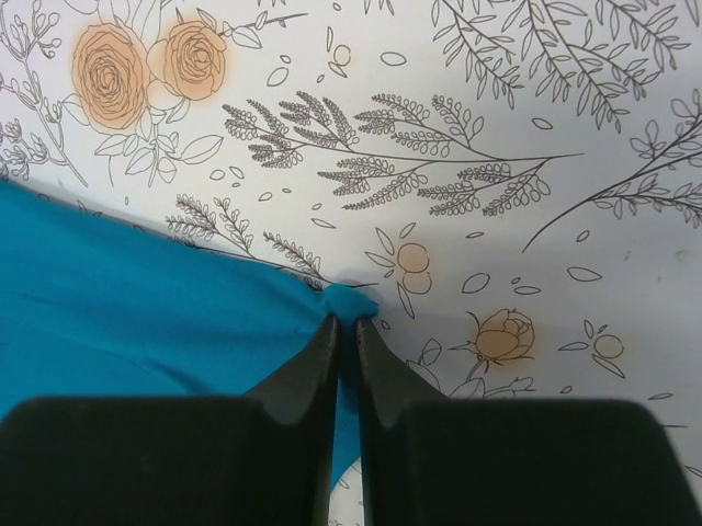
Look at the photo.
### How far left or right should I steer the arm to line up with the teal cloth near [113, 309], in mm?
Left: 101 millimetres.

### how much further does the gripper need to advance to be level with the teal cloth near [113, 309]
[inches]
0.9 inches.

